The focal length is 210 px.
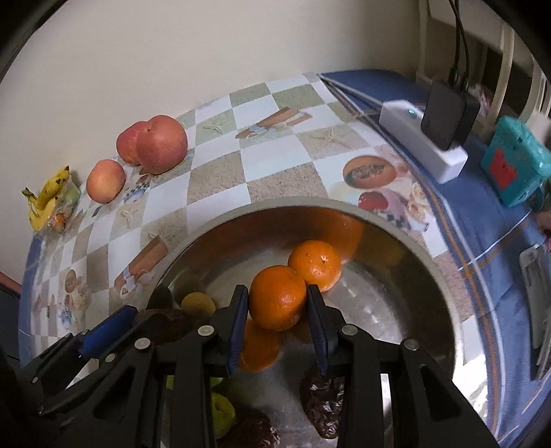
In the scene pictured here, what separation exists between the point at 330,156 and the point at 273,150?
6.1cm

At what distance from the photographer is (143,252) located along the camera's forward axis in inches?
7.67

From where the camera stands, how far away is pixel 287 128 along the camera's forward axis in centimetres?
23.8

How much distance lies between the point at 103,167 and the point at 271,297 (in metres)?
0.32

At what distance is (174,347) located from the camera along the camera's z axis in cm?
7.0

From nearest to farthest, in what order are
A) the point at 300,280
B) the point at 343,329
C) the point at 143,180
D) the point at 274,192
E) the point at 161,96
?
the point at 343,329 < the point at 300,280 < the point at 274,192 < the point at 143,180 < the point at 161,96

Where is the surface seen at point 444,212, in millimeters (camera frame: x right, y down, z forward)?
(149, -21, 141)

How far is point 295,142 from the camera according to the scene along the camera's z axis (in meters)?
0.21

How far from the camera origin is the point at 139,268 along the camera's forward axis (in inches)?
7.46

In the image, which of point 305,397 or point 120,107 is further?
point 120,107

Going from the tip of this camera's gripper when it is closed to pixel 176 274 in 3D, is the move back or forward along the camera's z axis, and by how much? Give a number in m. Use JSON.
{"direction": "forward", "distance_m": 0.023}

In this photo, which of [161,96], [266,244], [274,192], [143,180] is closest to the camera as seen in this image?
[266,244]

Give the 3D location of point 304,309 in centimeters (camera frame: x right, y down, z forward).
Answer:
(1.7, 4.1, 11.4)

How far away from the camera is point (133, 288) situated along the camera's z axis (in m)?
0.18

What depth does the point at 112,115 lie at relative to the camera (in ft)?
0.89

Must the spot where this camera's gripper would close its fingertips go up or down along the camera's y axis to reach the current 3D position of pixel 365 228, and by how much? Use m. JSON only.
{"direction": "up", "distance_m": 0.042}

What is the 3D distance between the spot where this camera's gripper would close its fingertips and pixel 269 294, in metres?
0.02

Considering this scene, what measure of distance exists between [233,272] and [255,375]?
0.08m

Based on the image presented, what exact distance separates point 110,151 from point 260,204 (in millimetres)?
425

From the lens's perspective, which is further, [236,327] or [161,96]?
[161,96]

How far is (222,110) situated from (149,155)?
144mm

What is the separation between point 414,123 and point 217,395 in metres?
0.30

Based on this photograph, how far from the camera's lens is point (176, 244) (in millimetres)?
187

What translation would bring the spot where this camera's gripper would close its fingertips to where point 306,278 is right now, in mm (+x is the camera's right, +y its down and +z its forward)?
(19, -10, 0)

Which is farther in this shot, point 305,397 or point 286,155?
point 286,155

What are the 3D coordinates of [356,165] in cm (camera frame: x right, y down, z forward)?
(7.5, -6.5, 17.6)

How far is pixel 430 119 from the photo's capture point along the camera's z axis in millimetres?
139
